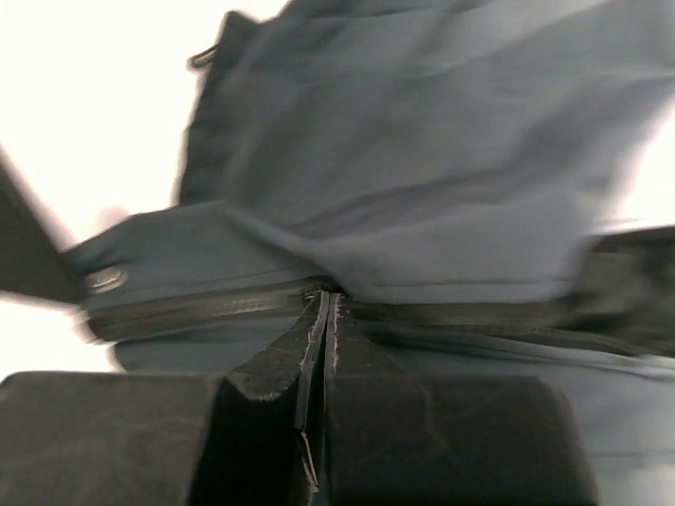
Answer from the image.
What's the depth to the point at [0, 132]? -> 28.8 cm
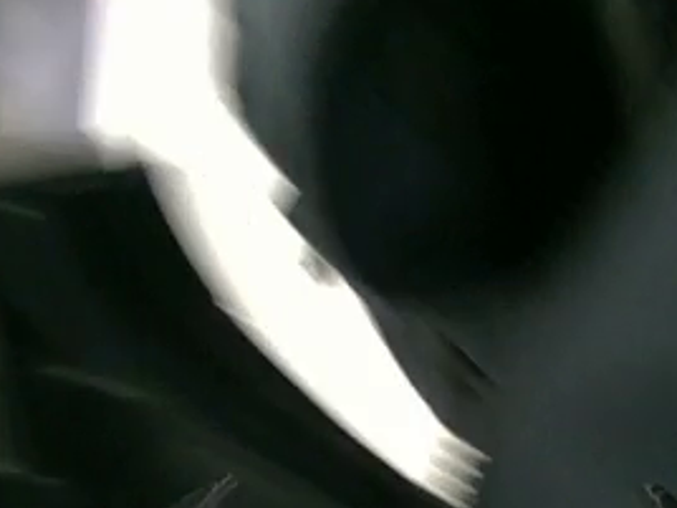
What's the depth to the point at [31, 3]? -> 78.0 cm
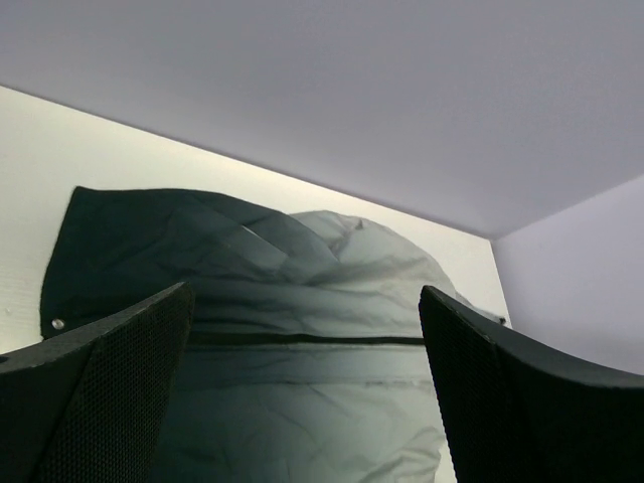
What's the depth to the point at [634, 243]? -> 75.6 cm
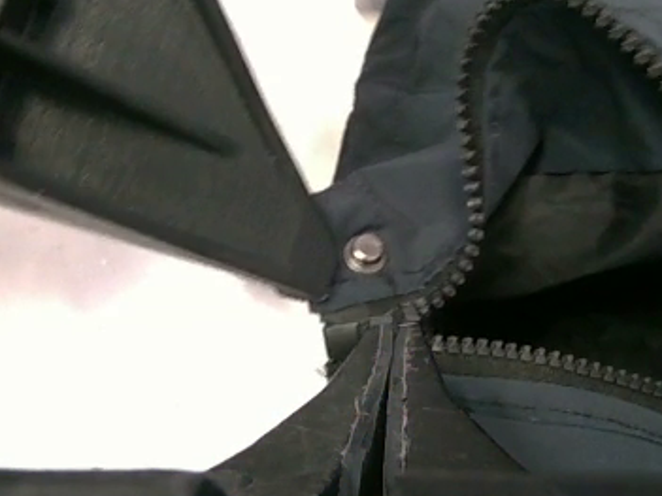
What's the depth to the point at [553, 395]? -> 14.5 cm
